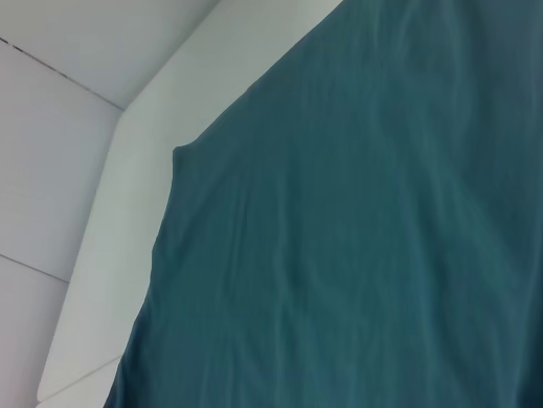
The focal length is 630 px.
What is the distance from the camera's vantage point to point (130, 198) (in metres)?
1.00

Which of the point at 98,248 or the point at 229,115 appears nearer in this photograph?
the point at 229,115

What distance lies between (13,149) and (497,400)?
1.00 m

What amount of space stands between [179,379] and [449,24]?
386 millimetres

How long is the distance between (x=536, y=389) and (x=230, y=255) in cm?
36.9

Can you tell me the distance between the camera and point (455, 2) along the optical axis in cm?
50.3

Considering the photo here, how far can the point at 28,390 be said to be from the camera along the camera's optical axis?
0.97m

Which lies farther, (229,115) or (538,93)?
(229,115)

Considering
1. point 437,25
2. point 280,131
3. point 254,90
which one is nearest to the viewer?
point 437,25

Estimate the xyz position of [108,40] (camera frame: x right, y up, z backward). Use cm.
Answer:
(-29.4, 29.5, -114.8)

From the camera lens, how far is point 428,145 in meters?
0.45

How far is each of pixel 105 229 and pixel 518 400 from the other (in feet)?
2.75

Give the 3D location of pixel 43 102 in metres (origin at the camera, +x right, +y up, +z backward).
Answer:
(-0.429, 0.192, -1.193)

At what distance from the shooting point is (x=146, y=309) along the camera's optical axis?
70.7cm

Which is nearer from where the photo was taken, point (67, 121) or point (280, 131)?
point (280, 131)

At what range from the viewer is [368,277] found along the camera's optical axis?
437 mm

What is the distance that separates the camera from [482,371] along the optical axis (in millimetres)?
330

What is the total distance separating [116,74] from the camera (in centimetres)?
121.8

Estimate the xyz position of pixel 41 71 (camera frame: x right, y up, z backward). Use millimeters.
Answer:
(-441, 253, -1218)

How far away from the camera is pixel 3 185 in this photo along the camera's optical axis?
107.9cm

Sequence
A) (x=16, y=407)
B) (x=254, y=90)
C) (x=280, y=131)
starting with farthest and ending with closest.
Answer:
(x=16, y=407), (x=254, y=90), (x=280, y=131)

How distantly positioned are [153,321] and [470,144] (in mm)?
410

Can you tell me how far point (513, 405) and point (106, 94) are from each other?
1.10 meters
